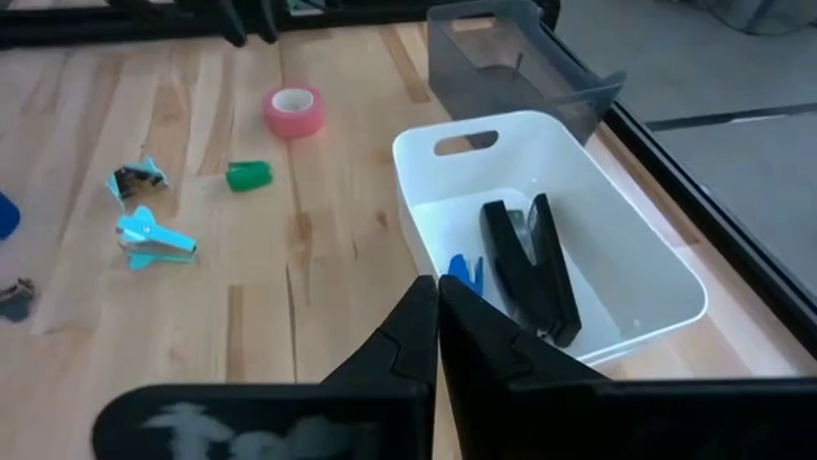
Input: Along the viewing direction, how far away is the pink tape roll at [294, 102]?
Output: Estimated at 44.3 centimetres.
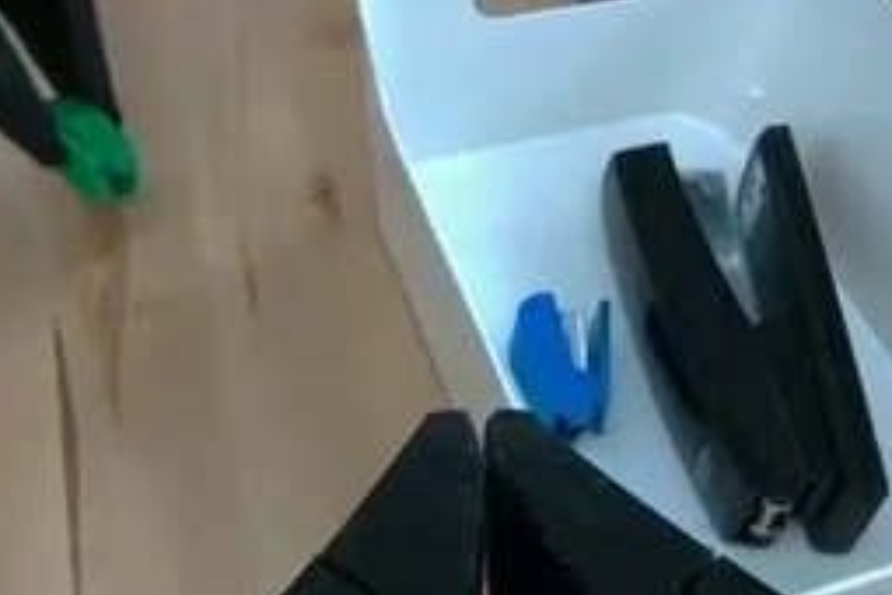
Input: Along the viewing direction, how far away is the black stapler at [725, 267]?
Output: Estimated at 30.9 centimetres.
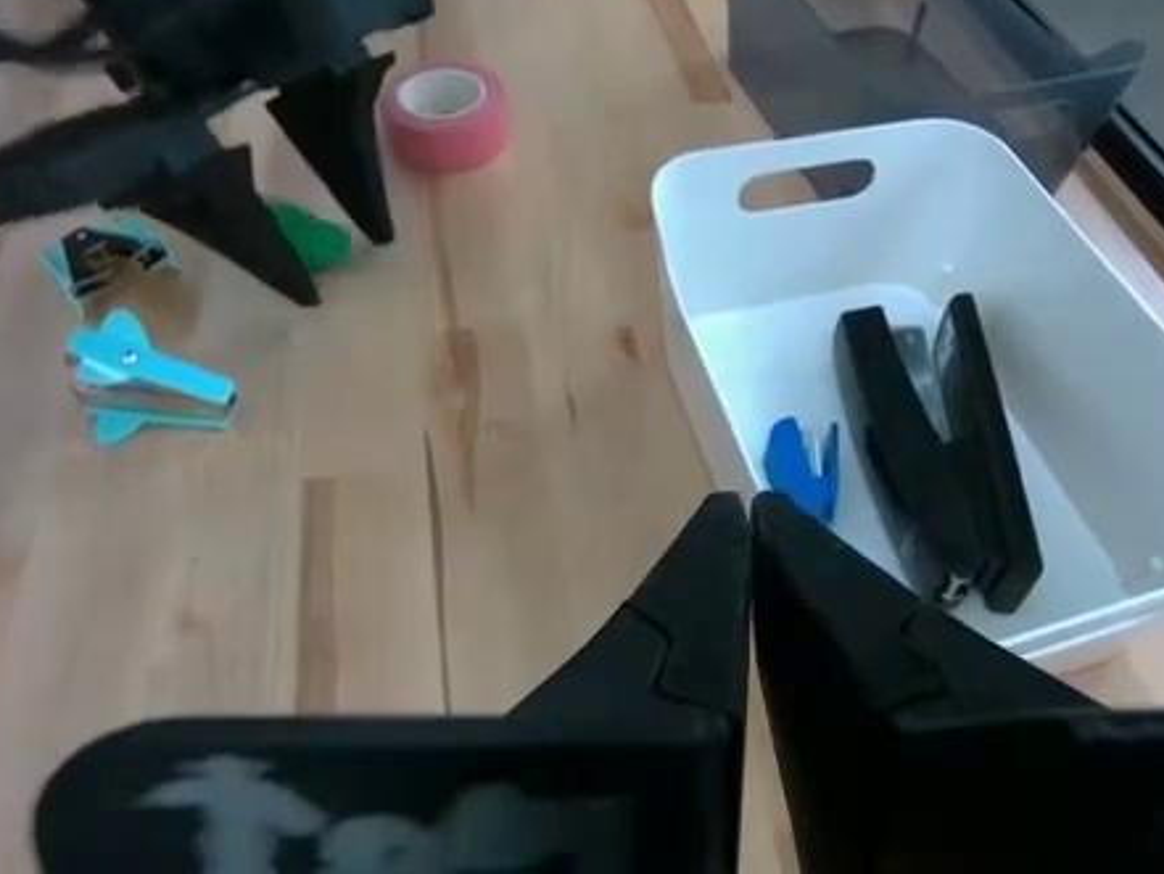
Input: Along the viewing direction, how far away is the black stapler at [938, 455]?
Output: Estimated at 28.9 centimetres.
